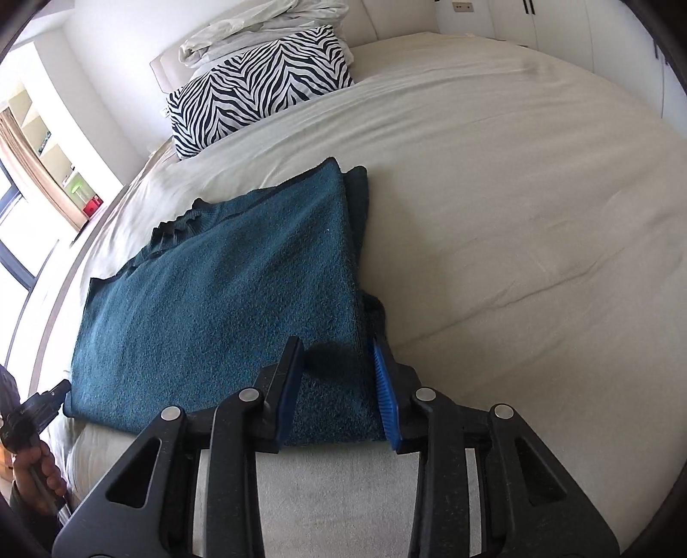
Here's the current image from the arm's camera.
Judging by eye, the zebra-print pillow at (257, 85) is 0.609 m from the camera.
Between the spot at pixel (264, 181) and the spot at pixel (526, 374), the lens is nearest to the spot at pixel (526, 374).
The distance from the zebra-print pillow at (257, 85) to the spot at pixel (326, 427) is 0.833 m.
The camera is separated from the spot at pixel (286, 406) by 0.079 m.
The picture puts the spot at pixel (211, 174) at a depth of 0.464 m.
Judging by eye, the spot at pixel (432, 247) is 0.183 m from the camera.
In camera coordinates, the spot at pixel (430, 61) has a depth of 0.527 m.
